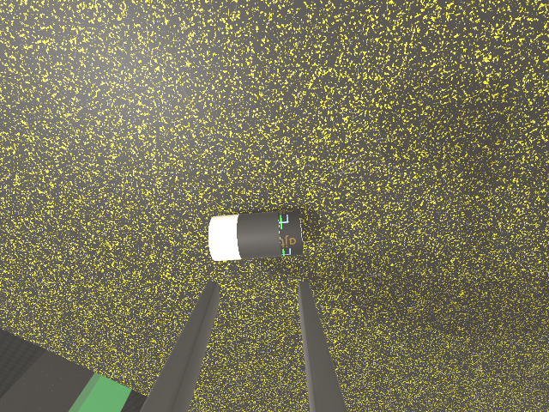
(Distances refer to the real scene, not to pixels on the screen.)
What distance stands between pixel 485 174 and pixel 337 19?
0.117 m

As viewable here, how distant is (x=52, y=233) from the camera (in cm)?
14.9

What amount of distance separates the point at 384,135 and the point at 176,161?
116 mm

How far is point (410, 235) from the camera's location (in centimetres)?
14.8

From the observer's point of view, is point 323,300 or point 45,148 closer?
point 45,148

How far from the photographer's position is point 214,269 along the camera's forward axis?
0.525ft

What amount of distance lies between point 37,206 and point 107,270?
2.25 inches

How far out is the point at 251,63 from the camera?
0.363 feet

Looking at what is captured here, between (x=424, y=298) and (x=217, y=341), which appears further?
(x=217, y=341)

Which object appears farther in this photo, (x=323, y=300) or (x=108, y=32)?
(x=323, y=300)

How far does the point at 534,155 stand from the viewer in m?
0.127

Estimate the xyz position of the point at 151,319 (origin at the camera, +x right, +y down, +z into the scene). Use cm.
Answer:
(-9.6, 8.9, 18.0)

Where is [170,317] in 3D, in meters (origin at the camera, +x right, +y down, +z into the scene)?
(-0.081, 0.086, 0.178)

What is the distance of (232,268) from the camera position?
0.159 m

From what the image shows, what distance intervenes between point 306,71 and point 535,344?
0.908 feet

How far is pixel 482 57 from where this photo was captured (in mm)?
109

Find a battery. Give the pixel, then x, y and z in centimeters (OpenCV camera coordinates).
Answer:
[256,235], at (-1.0, 1.6, 12.1)

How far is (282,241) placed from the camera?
120mm
